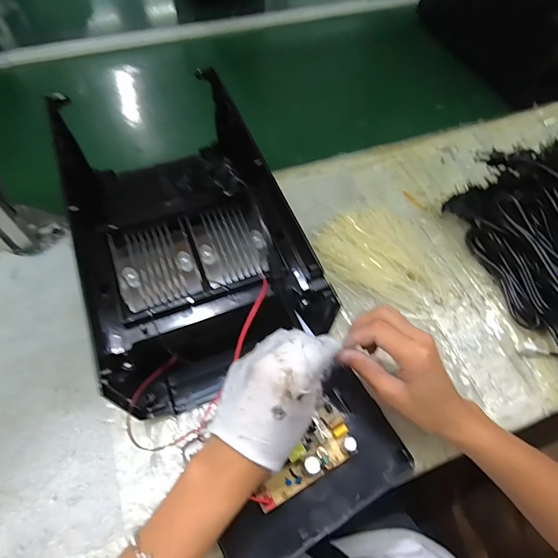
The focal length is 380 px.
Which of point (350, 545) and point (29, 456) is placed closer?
point (29, 456)

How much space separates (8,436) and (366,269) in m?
0.421

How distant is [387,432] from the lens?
0.375 meters

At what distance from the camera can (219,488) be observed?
0.279m

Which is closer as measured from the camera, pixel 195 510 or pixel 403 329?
pixel 195 510

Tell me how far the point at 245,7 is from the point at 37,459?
977mm

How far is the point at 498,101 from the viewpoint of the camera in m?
0.693

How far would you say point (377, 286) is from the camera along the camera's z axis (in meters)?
0.462

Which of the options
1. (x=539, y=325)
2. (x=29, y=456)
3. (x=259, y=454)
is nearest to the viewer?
(x=259, y=454)

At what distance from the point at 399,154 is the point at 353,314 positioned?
0.288 metres

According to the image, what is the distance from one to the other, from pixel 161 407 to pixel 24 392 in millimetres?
149

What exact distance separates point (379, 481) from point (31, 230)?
1.587 ft

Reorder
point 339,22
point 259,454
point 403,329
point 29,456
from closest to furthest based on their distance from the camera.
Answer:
1. point 259,454
2. point 403,329
3. point 29,456
4. point 339,22

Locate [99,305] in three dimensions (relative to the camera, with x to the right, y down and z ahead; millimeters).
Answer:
(-159, 24, 335)

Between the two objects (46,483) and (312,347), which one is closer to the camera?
(312,347)

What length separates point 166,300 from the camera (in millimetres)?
337

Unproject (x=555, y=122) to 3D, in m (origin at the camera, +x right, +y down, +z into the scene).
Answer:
(0.440, -0.249, 0.600)

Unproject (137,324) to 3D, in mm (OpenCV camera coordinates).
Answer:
(-122, 39, 327)

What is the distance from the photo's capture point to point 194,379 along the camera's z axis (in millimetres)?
397

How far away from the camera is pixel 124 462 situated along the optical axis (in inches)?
14.26

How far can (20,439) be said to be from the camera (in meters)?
0.368

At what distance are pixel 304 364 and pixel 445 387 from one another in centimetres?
13.8

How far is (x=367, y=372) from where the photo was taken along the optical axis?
33.2 centimetres
